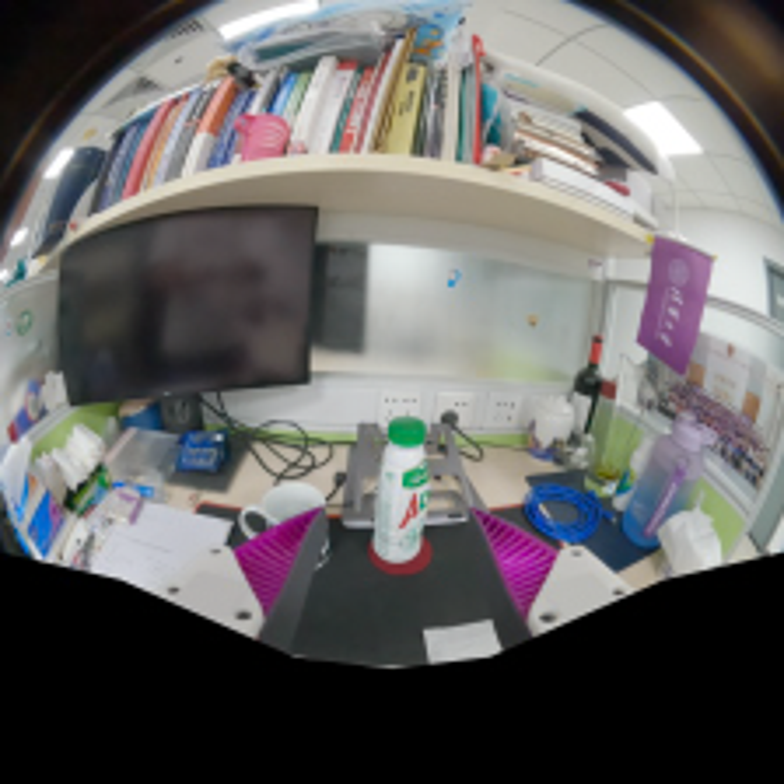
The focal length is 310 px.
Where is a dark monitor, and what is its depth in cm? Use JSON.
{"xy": [204, 299], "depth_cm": 42.0}
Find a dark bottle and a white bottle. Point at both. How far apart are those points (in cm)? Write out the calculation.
Dark bottle: at (586, 383), depth ≈ 58.0 cm
White bottle: at (404, 488), depth ≈ 31.8 cm
Difference in the image plane ≈ 43.1 cm
Depth difference = 58.0 - 31.8 = 26.2 cm
Total distance = √(difference in the image plane² + depth difference²) = √(43.1² + 26.2²) = 50.4 cm
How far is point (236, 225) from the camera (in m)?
0.395
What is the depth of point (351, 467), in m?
0.548
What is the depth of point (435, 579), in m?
0.340
